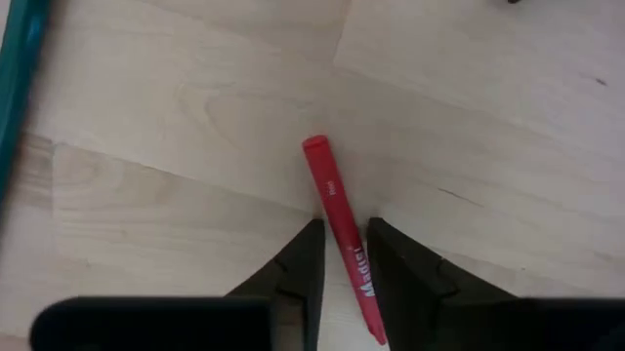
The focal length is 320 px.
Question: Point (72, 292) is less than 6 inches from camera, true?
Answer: yes

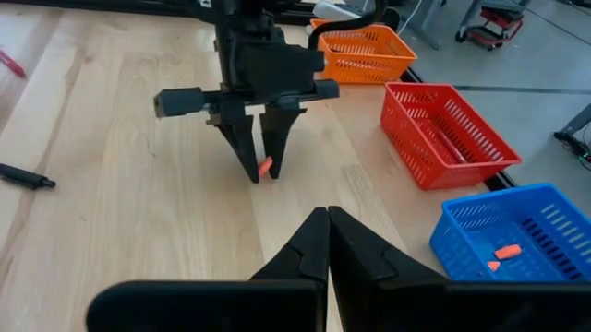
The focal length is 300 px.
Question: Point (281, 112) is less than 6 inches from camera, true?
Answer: no

